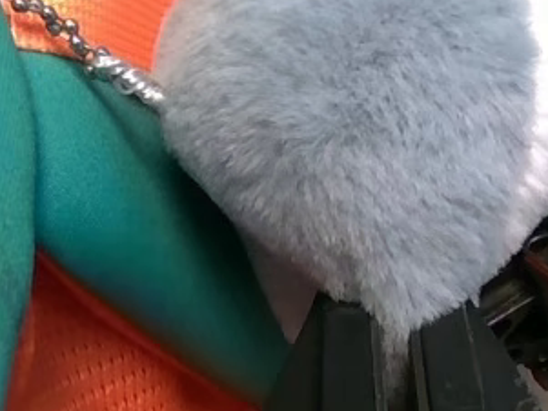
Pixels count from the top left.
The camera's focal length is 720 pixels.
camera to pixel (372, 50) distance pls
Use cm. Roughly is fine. 9 cm
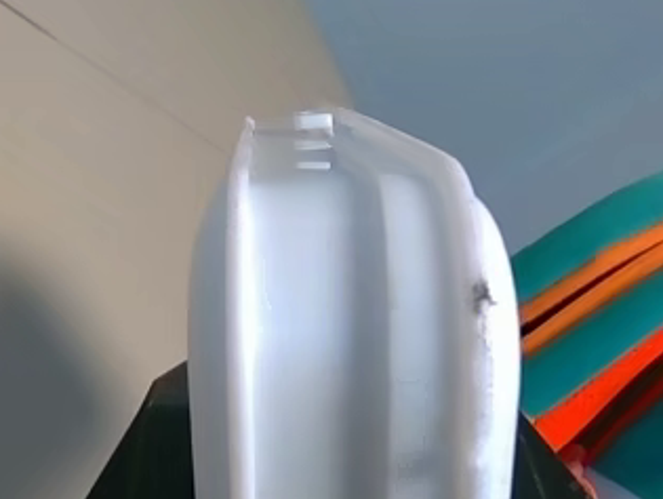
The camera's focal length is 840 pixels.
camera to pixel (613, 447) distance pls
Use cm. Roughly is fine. 41 cm
